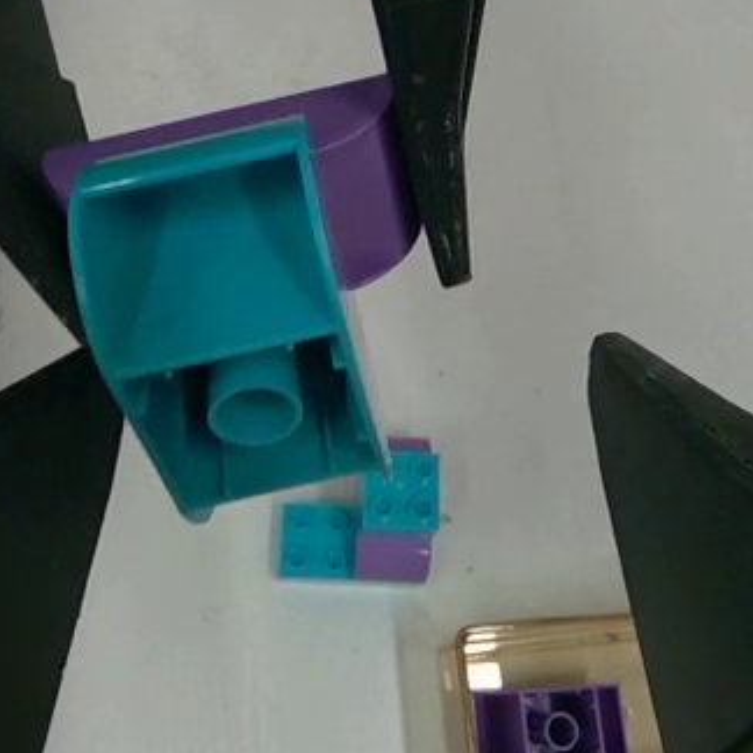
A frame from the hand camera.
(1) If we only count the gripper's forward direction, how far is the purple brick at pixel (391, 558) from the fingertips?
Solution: 6.4 centimeters
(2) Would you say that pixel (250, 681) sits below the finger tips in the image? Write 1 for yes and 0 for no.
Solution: 1
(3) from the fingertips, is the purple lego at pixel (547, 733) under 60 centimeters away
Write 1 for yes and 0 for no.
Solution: 1
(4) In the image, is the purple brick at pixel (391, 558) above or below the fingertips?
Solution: below
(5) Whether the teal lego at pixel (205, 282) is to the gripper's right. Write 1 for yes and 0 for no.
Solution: 0
